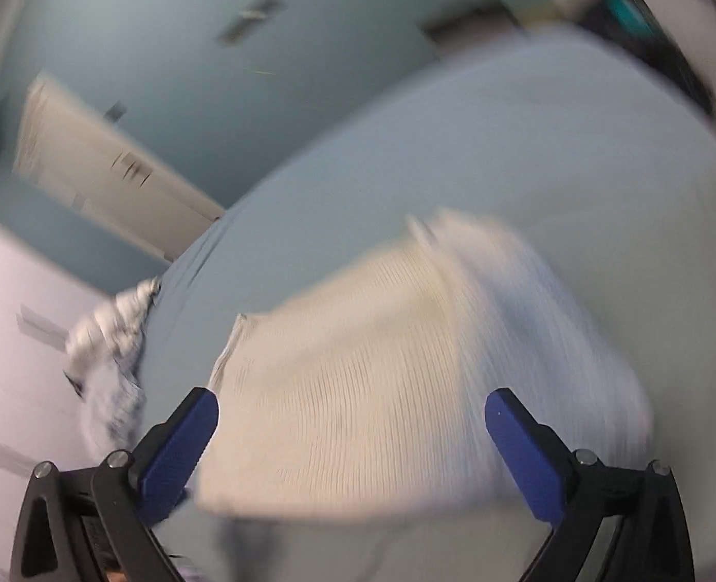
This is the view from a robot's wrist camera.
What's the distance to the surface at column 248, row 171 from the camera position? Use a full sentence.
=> The camera is separated from the surface at column 248, row 171 by 1.81 metres.
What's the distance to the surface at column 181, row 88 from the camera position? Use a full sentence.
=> The camera is separated from the surface at column 181, row 88 by 1.27 metres.
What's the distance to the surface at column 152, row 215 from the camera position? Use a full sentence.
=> The camera is separated from the surface at column 152, row 215 by 2.06 metres.
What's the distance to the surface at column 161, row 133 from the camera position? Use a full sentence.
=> The camera is separated from the surface at column 161, row 133 by 1.49 metres.
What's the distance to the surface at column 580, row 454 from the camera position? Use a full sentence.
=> The camera is separated from the surface at column 580, row 454 by 0.06 metres.
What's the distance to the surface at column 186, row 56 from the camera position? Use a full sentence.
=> The camera is separated from the surface at column 186, row 56 by 1.12 metres.
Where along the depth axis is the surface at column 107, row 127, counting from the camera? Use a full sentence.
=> Looking through the camera, the surface at column 107, row 127 is about 1.35 metres away.
